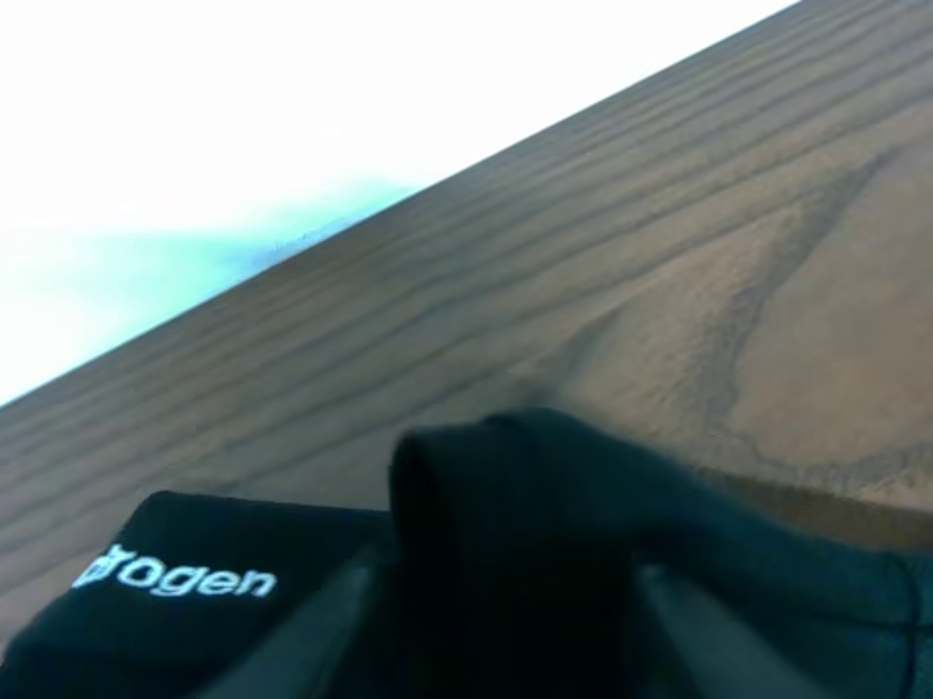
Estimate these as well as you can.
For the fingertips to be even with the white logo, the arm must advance 0.9 cm.
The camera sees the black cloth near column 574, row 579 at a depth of 9.1 cm.
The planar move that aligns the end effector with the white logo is 5.7 cm left and 1.2 cm down.
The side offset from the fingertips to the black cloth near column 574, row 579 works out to 1.0 cm right.
